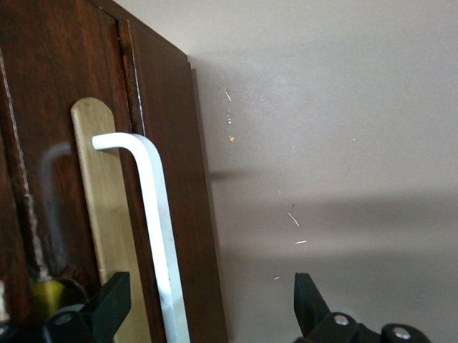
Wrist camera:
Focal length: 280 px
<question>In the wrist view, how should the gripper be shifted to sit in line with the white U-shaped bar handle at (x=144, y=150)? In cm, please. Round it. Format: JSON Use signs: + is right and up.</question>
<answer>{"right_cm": -3, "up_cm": 8}</answer>
